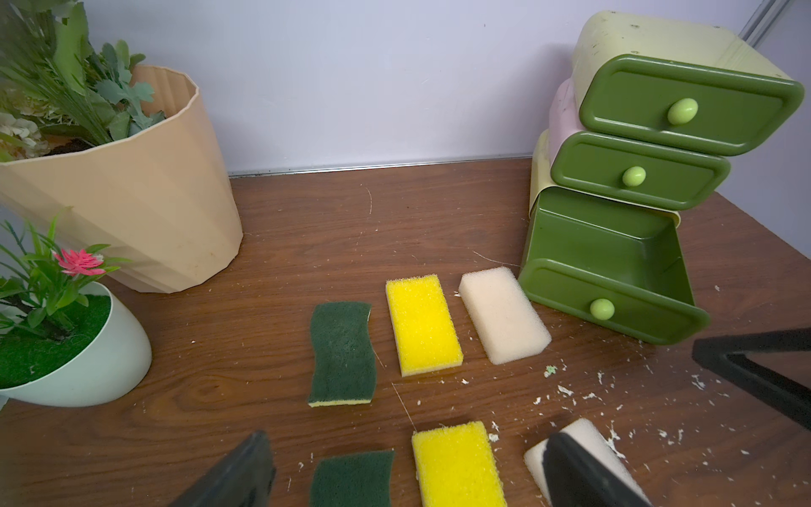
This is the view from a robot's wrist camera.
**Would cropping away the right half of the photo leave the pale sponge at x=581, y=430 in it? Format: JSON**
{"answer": "no"}

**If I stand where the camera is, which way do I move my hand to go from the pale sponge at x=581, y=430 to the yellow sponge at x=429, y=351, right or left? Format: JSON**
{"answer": "left"}

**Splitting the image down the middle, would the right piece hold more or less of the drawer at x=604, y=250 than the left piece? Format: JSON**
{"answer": "more"}

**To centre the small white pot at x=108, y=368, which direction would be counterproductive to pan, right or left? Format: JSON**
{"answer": "right"}

